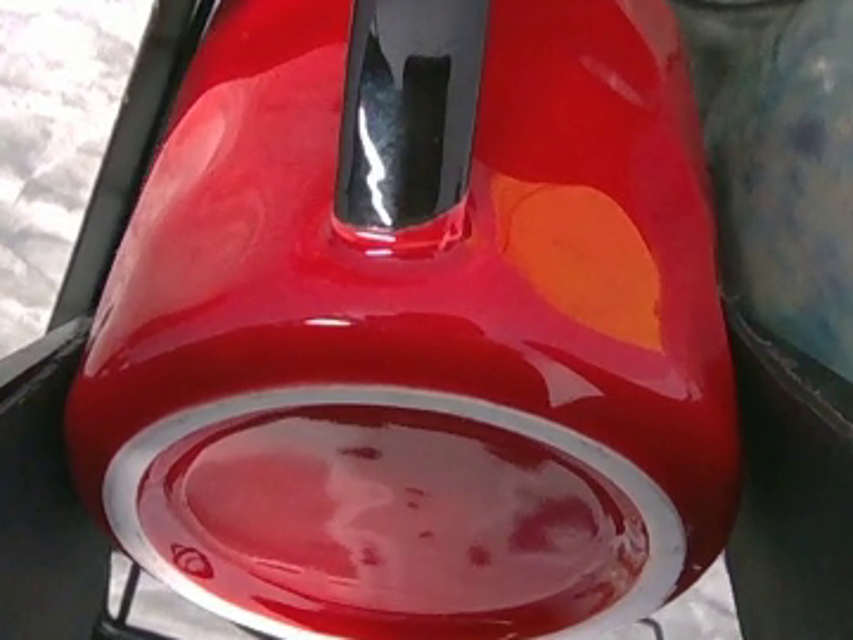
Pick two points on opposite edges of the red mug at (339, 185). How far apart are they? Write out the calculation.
Real size ≈ 7.5 cm
Edges: (135, 211), (700, 142)
Size in pixels = √((700 − 135)² + (211 − 142)²) = 569 px
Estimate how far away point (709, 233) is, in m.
0.122
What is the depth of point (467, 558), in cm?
11.6
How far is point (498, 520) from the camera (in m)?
0.110
